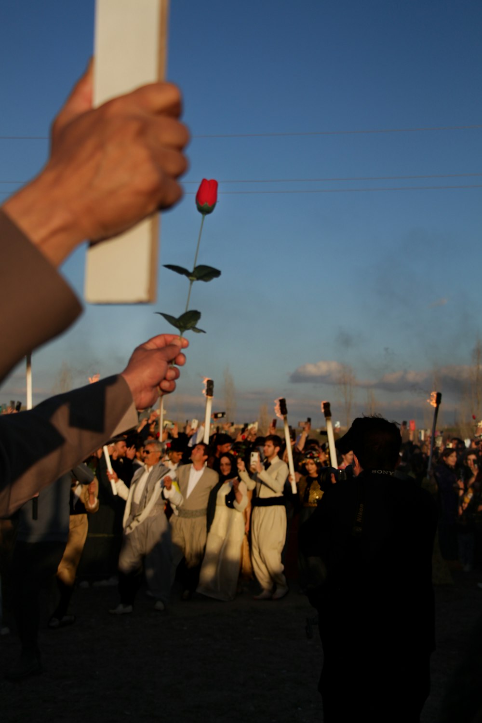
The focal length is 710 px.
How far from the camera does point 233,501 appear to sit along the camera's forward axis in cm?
1012

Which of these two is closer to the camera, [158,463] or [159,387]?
[159,387]

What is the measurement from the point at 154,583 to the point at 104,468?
2.36 m

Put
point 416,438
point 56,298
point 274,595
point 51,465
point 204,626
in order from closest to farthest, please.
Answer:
1. point 56,298
2. point 51,465
3. point 204,626
4. point 274,595
5. point 416,438

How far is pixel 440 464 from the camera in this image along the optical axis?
12.6 meters

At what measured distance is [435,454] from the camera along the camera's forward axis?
23.6 m

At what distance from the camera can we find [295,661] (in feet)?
22.2

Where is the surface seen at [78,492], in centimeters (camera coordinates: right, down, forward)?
(-189, 153, 825)

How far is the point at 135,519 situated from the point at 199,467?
4.40 ft

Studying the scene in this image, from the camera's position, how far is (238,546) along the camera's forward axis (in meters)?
10.2

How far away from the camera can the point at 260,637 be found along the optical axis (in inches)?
302

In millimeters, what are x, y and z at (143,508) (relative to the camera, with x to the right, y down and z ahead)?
(-1237, 1875, 9023)

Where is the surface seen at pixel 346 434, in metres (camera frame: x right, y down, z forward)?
(0.61, 0.42, 4.10)

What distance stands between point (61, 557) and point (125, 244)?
20.8 feet

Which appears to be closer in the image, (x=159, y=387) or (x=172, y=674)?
(x=159, y=387)

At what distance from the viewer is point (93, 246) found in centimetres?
79

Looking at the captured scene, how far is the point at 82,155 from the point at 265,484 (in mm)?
9547

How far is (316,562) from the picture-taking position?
11.7 ft

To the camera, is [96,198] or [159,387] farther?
[159,387]

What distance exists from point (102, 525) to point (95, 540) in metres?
0.25

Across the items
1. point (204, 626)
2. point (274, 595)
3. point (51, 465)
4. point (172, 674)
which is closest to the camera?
point (51, 465)

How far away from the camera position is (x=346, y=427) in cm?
5050

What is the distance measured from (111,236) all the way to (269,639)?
7464 mm
